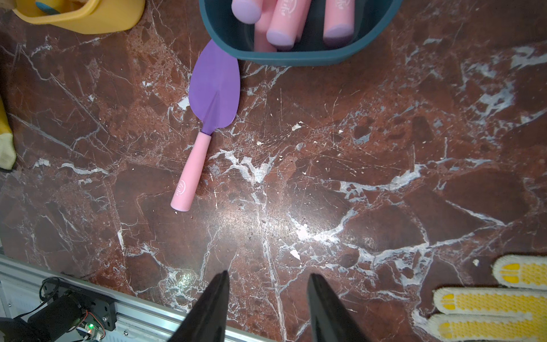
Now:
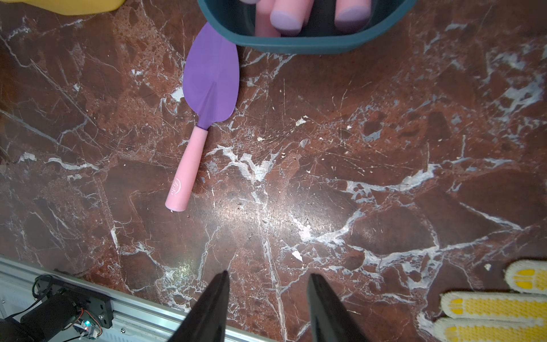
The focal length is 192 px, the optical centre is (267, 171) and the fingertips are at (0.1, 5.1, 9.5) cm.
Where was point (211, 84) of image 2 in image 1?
[215, 94]
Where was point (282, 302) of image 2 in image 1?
[281, 301]
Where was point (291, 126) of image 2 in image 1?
[287, 131]
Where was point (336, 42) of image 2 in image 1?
[325, 56]
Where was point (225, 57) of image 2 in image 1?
[227, 69]
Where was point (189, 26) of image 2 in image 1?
[195, 43]
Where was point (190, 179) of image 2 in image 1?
[194, 182]
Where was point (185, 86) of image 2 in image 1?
[190, 95]
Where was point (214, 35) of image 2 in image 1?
[218, 50]
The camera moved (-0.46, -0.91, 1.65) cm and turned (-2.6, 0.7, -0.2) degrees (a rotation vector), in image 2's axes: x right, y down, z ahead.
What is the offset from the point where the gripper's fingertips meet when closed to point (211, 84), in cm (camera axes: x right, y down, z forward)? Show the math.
Match in image 1: (215, 94)
Lens distortion: small
With the camera's turn undone = (215, 94) rotated by (2.6, -0.7, 0.2) degrees = (212, 83)
Shift in x = 212 − 211 = 1 px, too small to triangulate
Depth ≈ 22.5 cm
Right of the camera ≈ -6.5 cm
Down from the camera ≈ -9.5 cm
Offset = (right, down, depth) − fingertips = (-6.5, -9.5, 22.5) − (0.1, 5.1, 9.5) = (-6.6, -14.6, 13.0) cm
Would closing now pinch that exact spot? no
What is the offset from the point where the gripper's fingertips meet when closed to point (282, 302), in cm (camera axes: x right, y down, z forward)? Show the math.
Match in image 1: (281, 301)
Lens distortion: small
With the camera's turn undone = (281, 301) rotated by (2.6, -0.7, 0.2) degrees = (278, 289)
Shift in y = 289 − 302 = -13 px
Pixels from centre = 289 − 171 = 118 px
Depth = (focal length × move down − pixels from centre × move ahead) ÷ shift = (192 × (-0.91) − 118 × 1.65) ÷ (-13) = (-174.72 − 194.7) ÷ (-13) = -369.42 ÷ (-13) = 28.4 cm
Right of the camera ≈ 2.2 cm
Down from the camera ≈ 18.0 cm
Offset = (right, down, depth) − fingertips = (2.2, 18.0, 28.4) − (0.1, 5.1, 9.5) = (2.1, 12.9, 18.9) cm
Would closing now pinch that exact spot? no
